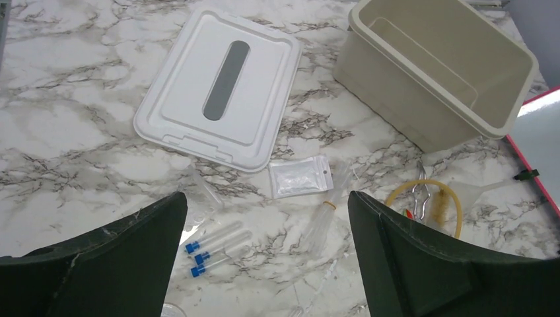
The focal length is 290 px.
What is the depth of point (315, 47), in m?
0.57
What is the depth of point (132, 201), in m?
0.40
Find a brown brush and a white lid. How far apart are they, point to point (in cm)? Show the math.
Brown brush: at (440, 204), depth: about 49.0 cm
White lid: at (210, 112), depth: about 45.6 cm
Difference in the image plane: about 41.5 cm
Depth difference = 49.0 - 45.6 = 3.4 cm
Straight-line distance = sqrt(difference in the image plane^2 + depth difference^2) = sqrt(41.5^2 + 3.4^2) = 41.6 cm
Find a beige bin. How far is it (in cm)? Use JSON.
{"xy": [430, 64], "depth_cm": 58.1}
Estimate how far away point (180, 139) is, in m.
0.43
